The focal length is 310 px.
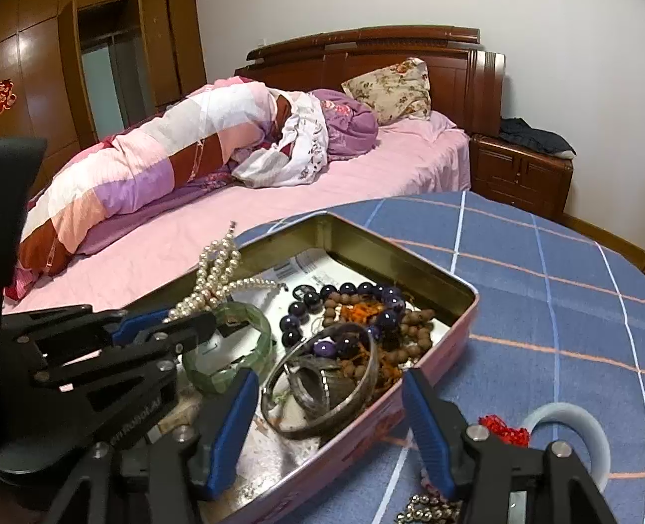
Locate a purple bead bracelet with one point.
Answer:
(292, 327)

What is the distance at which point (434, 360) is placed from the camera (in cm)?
13.8

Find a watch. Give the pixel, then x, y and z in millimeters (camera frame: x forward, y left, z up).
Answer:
(315, 384), at (150, 4, -64)

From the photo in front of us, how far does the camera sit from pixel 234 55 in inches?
89.58

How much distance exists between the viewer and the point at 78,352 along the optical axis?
118mm

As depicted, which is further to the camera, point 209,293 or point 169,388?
point 209,293

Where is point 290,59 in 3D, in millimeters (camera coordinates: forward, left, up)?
(1865, 229, 1483)

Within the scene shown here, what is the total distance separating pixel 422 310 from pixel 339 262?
9.7cm

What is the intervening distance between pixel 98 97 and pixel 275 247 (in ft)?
12.066

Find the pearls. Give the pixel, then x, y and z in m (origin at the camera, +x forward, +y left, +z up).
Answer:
(215, 275), at (0.188, 0.069, -0.008)

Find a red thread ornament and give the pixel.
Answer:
[504,429]

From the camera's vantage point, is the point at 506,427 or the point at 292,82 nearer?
the point at 506,427

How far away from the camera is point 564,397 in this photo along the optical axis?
13.6 cm

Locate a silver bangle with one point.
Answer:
(320,432)

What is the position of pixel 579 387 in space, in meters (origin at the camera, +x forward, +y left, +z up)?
(0.138, -0.175, -0.078)

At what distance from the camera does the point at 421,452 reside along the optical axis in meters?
0.078

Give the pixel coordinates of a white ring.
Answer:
(578,429)

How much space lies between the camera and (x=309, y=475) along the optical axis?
0.099m

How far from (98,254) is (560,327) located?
0.925 metres

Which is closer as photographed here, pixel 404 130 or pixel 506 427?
pixel 506 427

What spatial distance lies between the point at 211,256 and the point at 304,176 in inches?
27.22

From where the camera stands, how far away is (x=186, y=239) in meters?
0.646

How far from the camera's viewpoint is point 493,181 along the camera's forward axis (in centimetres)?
130.9
